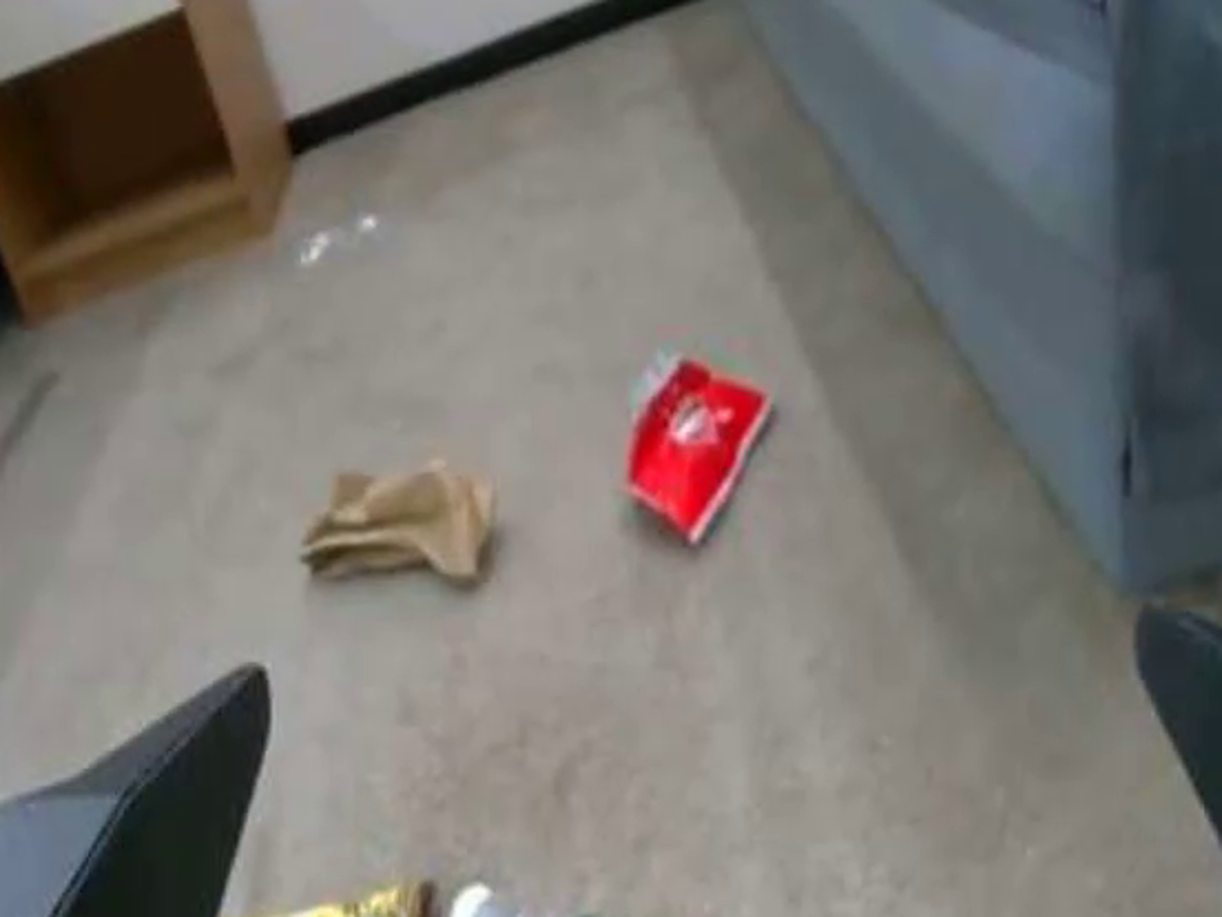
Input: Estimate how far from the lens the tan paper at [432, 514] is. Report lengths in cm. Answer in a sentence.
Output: The camera is separated from the tan paper at [432, 514] by 91.8 cm.
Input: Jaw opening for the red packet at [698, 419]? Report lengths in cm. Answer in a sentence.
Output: To fit around the red packet at [698, 419], the fingers should spread 9.0 cm.
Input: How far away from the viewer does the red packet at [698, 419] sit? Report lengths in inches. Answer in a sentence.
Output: In camera coordinates, the red packet at [698, 419] has a depth of 36.1 in.
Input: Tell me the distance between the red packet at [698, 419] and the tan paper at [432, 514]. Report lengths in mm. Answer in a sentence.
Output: The segment joining the red packet at [698, 419] and the tan paper at [432, 514] has a length of 231 mm.
